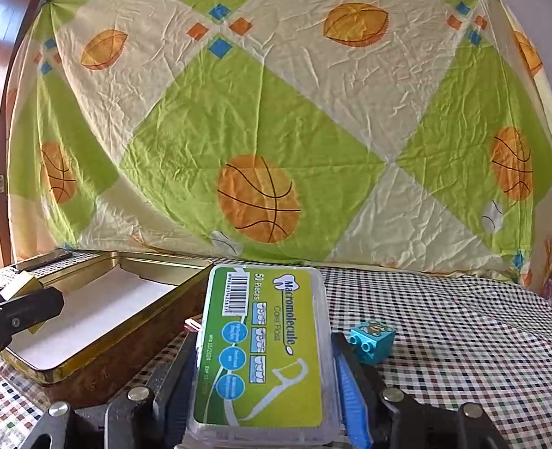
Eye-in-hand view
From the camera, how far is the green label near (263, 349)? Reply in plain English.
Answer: That's 93 millimeters.
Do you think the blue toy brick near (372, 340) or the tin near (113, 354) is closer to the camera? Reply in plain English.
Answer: Should be the tin.
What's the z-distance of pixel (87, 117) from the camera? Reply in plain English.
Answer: Somewhere near 521 millimeters.
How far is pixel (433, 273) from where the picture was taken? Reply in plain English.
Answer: Looks like 499 millimeters.
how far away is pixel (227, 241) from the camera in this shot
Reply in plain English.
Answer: Approximately 545 millimeters.
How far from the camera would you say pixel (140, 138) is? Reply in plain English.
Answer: That's 515 millimeters.
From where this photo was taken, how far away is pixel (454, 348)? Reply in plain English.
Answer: Pixel (454, 348) sits about 254 millimeters away.
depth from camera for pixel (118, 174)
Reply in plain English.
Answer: Around 555 millimeters.
